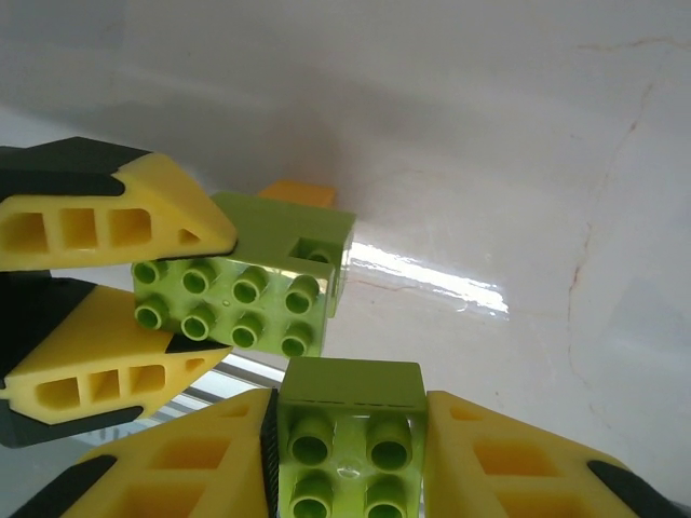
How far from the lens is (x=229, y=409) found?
0.080 metres

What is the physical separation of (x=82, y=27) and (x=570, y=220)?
262mm

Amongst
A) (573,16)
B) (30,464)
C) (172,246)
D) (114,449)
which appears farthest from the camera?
(30,464)

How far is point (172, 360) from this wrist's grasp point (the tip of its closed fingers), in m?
0.069

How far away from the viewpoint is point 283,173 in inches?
8.79

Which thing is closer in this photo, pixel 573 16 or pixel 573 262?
pixel 573 16

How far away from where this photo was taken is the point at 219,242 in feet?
0.413

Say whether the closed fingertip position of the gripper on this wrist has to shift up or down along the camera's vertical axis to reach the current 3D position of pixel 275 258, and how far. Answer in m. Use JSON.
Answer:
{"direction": "up", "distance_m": 0.034}

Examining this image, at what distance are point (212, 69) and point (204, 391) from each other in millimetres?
207

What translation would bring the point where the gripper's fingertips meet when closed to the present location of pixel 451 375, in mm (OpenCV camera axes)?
(64, 36, 161)

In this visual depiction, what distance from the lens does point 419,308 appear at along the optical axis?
24.1 centimetres

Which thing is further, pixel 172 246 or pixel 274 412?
pixel 172 246

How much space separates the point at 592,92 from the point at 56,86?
0.267 m

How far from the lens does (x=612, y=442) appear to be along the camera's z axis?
0.840 ft

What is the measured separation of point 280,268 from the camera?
4.98 inches

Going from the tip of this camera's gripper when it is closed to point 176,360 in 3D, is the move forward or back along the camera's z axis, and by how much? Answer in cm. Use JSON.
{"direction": "forward", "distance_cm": 4.1}

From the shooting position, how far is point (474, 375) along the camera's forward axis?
253mm

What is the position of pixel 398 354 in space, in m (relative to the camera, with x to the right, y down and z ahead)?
(0.033, 0.057, 0.256)

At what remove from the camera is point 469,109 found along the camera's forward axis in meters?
0.198

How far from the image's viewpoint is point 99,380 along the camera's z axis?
13.1 centimetres

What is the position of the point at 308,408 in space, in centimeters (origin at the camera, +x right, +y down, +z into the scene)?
(-0.7, 3.0, 8.4)

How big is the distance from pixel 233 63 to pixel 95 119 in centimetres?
8.6

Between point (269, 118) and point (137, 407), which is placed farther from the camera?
point (269, 118)

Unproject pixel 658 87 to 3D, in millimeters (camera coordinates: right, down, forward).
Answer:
(137, -74, 182)

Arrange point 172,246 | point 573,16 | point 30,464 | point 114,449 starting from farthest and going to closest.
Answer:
point 30,464 → point 573,16 → point 172,246 → point 114,449

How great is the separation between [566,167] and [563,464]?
0.173 metres

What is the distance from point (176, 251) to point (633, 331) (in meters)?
0.233
